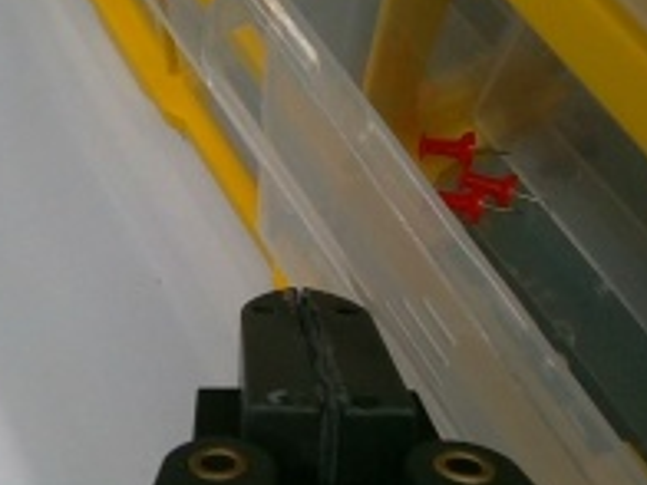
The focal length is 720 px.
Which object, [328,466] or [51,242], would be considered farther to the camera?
[51,242]

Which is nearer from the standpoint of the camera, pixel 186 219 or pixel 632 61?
pixel 632 61

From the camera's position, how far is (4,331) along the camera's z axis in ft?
0.936

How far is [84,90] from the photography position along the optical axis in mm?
341

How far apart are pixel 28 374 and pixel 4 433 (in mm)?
25

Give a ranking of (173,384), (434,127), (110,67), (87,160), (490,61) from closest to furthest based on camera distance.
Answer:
(490,61) < (434,127) < (173,384) < (87,160) < (110,67)

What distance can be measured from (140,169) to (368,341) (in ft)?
0.816

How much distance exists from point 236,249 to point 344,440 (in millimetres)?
236

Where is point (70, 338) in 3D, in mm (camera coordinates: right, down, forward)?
(-105, 40, 287)

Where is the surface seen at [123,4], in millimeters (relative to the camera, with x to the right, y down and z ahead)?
(-94, -111, 335)

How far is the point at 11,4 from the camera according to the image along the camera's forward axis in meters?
0.362

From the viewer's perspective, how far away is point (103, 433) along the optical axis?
10.66 inches

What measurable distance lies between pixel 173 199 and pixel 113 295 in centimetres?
5.2

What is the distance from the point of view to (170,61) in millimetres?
309

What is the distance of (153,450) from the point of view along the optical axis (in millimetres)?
270

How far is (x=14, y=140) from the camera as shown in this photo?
32.7 centimetres

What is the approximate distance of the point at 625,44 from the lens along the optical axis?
94mm
